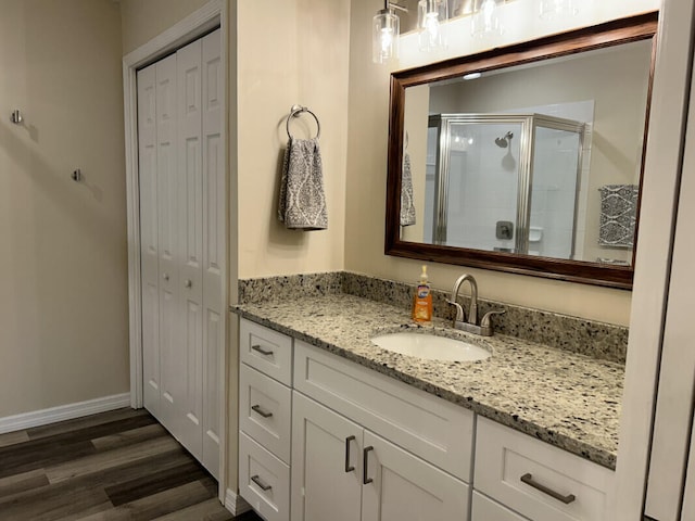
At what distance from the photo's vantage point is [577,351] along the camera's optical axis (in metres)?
1.49

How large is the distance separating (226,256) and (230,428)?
27.9 inches

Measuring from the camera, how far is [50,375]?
2.85 metres

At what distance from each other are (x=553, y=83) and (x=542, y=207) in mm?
373

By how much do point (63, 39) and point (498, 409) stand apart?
2830 millimetres

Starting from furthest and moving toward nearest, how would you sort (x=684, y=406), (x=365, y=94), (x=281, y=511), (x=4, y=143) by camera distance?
(x=4, y=143) > (x=365, y=94) > (x=281, y=511) > (x=684, y=406)

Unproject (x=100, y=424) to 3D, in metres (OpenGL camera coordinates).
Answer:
(-1.38, -0.92, -2.88)

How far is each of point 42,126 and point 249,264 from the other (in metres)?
1.54

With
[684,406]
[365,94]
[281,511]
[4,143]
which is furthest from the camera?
[4,143]

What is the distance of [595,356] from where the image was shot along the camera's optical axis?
1445mm

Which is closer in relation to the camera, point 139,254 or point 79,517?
point 79,517

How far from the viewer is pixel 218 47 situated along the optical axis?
82.4 inches

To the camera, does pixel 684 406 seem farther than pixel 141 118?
No

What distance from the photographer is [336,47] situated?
217cm

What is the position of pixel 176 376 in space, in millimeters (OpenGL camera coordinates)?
(-883, -597, -2662)

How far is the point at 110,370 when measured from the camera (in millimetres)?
3039

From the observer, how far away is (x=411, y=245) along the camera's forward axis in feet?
6.59

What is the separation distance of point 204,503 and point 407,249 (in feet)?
4.54

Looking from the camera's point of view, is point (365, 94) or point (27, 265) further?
point (27, 265)

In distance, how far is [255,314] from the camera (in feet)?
6.13

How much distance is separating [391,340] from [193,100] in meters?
1.42

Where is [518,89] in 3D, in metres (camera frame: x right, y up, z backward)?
(0.54, 0.54, -1.64)

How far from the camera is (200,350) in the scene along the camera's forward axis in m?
2.40
